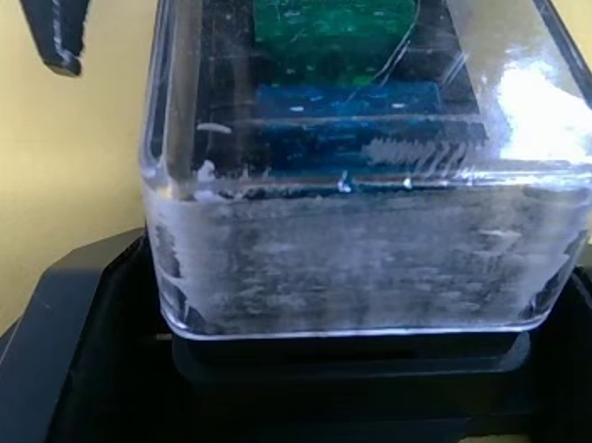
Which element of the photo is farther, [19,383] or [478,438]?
[478,438]

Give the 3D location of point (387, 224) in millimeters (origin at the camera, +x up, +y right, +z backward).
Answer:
(0, 9, -70)

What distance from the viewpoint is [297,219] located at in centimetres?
6.9

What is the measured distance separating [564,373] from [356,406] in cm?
2.4

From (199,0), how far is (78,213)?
0.050 meters

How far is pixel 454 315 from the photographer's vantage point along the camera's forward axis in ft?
0.221

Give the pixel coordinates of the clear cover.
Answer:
(378, 46)

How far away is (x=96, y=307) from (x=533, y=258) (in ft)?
0.142

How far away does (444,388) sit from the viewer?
0.245 feet

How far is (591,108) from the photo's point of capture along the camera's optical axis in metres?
0.062

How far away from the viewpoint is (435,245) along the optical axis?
6.3 cm

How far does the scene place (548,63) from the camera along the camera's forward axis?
0.064 metres

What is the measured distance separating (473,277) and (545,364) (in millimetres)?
24

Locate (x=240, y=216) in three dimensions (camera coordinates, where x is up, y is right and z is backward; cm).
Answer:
(0.1, -0.5, -6.3)

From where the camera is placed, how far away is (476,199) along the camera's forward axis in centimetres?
6.8

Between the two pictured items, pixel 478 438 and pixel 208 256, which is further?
pixel 478 438

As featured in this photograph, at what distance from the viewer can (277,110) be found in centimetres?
6.2
